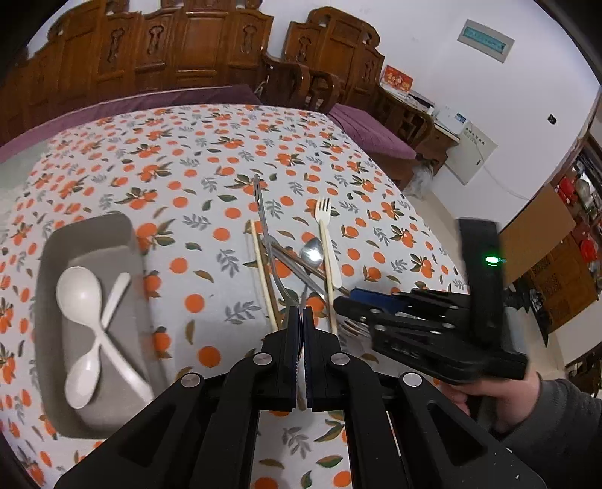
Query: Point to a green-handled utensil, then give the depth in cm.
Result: I can't answer that: there isn't a green-handled utensil in the photo.
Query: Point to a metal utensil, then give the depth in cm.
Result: <263, 222>, 30 cm
